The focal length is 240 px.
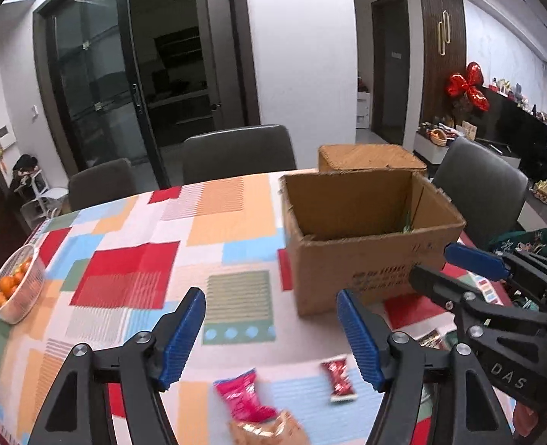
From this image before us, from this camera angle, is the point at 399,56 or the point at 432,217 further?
the point at 399,56

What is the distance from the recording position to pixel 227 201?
0.574m

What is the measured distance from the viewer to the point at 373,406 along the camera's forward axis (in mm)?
203

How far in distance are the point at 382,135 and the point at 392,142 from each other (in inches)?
12.23

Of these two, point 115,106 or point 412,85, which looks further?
point 412,85

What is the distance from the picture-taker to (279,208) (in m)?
0.531

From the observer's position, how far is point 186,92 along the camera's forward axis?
2730mm

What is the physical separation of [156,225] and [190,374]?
37.6 cm

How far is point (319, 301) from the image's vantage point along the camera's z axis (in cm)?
29.5

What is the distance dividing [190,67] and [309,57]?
2.381 metres

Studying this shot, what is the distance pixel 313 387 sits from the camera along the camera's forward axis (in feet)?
0.776

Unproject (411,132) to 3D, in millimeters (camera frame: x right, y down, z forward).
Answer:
(1577, -1046, 2219)

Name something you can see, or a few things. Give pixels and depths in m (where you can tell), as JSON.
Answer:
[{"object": "wicker case", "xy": [369, 156], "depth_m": 0.518}, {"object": "red candy", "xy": [338, 378], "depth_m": 0.227}, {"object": "open cardboard box", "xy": [365, 273], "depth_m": 0.262}, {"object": "pink packet", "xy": [241, 393], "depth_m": 0.216}, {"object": "brown packet", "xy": [270, 436]}]

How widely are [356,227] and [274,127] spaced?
480 millimetres

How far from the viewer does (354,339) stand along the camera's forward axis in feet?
0.280

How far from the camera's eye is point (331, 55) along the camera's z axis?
3.458ft

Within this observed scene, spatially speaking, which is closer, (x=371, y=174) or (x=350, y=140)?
(x=371, y=174)

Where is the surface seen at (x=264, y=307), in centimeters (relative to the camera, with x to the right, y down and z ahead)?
(-1.3, 12.8, 33.9)
